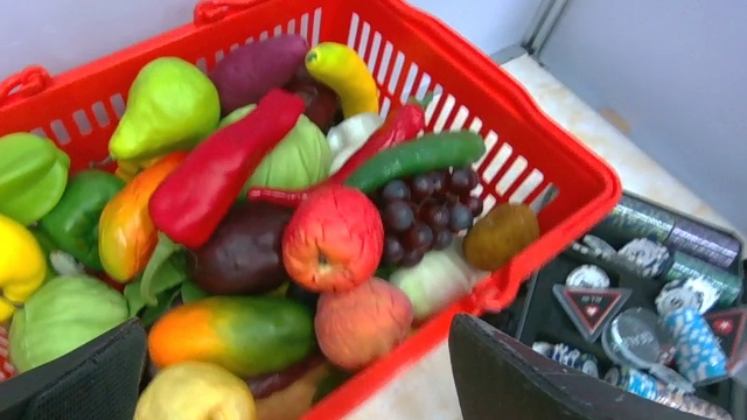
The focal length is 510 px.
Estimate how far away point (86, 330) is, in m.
0.321
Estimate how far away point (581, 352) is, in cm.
48.9
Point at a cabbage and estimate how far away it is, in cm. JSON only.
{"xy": [74, 310], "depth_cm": 32.5}
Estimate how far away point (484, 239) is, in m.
0.374
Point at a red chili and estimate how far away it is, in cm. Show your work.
Position in the image: (194, 197)
Endpoints: (200, 142), (248, 178)
Apparent size = sqrt((248 - 200)**2 + (178 - 142)**2) = 60 px
True size ~ 3.9 cm
Depth = focal length * true size / apparent size = 510 * 3.9 / 60 = 33.1 cm
